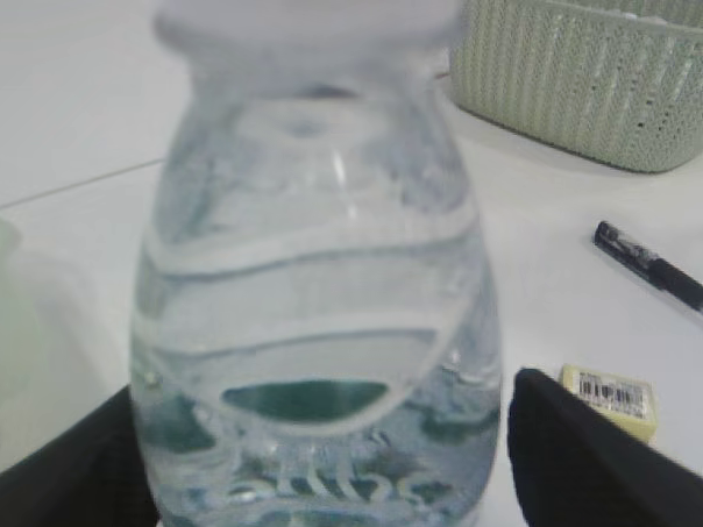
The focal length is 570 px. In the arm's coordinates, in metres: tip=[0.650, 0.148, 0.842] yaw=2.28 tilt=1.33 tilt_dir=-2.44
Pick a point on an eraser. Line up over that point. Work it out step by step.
Eraser: pixel (624, 400)
Going straight down, the gripper lands: below the image
Gap right in the image: about 0.111 m
Gap up in the image: about 0.069 m
Image right, in the arm's axes = (cos(yaw), sin(yaw)) = (cos(2.28), sin(2.28)) = (-0.651, 0.759)
Image up, in the arm's axes = (-sin(yaw), cos(yaw)) = (-0.759, -0.651)
Move = gap right * image right + gap up * image up = 0.111 * (-0.651, 0.759) + 0.069 * (-0.759, -0.651) = (-0.125, 0.039) m
New position = tip + move = (0.650, 0.148) + (-0.125, 0.039) = (0.525, 0.187) m
Distance to move = sqrt((-0.125)^2 + 0.039^2) = 0.131 m
Already lined up (within 0.02 m)? 0.131 >= 0.02, so no
